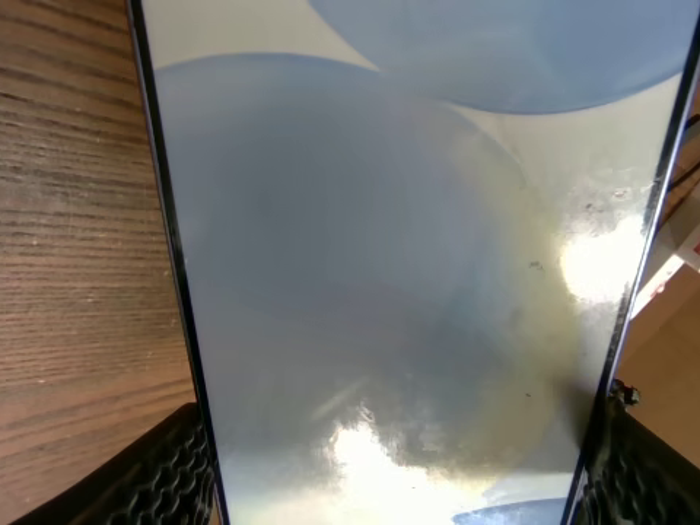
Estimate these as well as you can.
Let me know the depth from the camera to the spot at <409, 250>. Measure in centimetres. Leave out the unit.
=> 7.5
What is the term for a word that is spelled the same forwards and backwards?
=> A palindrome
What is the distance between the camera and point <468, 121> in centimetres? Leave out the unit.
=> 6.6
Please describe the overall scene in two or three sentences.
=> A flat, glossy panel with a dark edge and large blue-grey circular shapes on a pale background fills most of the view, with bright reflections on its surface. Dark, textured gripper fingers are visible at the lower left and lower right. A brown wood-grain surface lies to the left, and part of a white object appears at the right edge.
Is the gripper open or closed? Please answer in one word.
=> Open
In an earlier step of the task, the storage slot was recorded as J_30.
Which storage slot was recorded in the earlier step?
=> J_30
